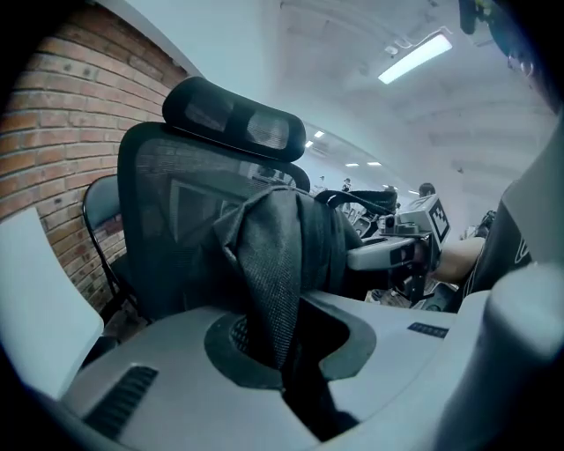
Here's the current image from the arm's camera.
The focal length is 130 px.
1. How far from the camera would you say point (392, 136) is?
About 203.7cm.
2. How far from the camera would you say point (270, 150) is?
About 32.9cm.
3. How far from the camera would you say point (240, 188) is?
About 32.8cm.
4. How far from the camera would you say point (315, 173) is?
About 464.2cm.
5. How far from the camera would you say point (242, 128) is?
About 28.0cm.
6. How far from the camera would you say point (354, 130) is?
About 210.2cm.
